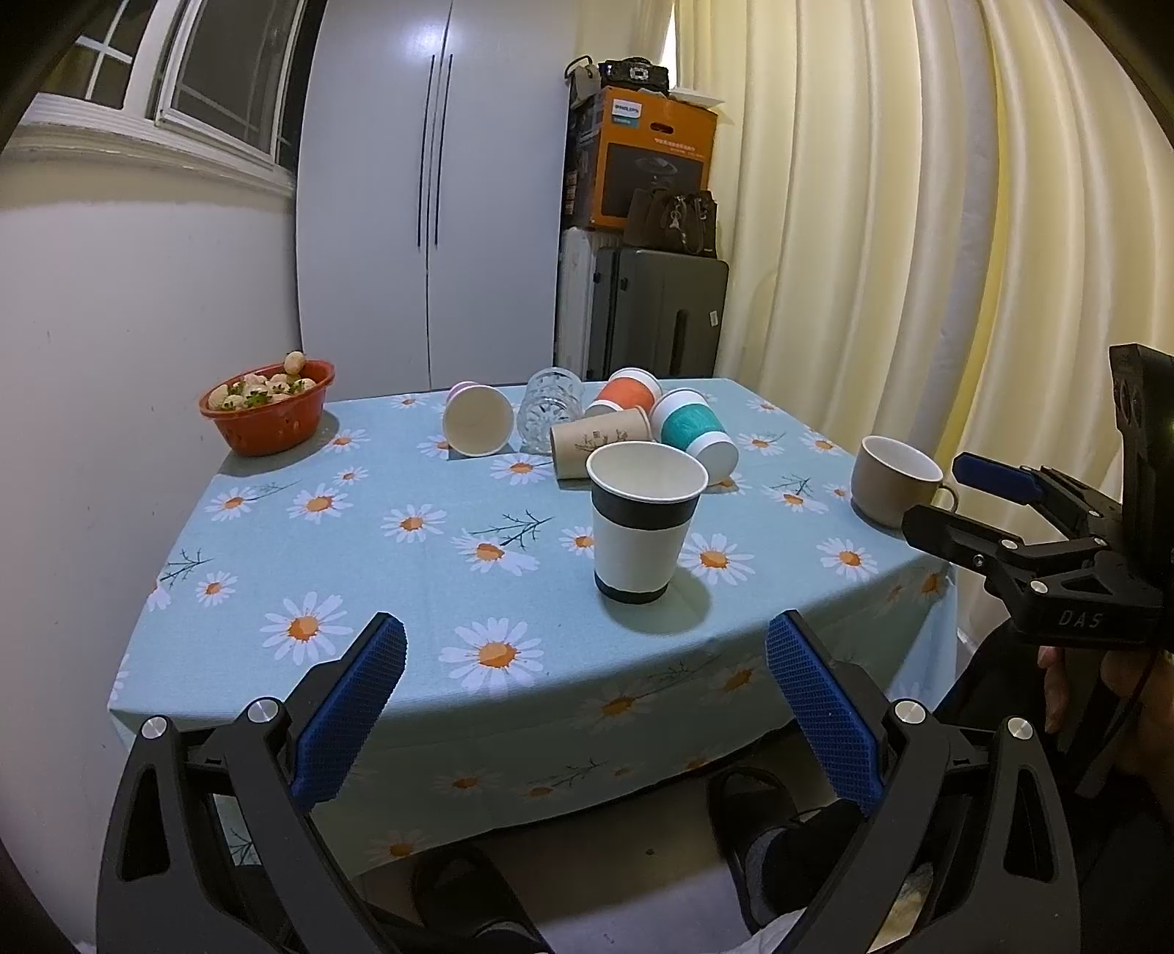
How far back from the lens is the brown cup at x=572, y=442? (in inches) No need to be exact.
16
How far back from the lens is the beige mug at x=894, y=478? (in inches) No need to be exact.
14
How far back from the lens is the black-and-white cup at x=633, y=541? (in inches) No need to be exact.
11
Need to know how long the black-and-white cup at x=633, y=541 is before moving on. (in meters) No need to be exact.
0.11
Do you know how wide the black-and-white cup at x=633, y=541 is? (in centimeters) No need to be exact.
6
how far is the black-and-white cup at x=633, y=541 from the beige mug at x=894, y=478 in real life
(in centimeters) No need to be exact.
29
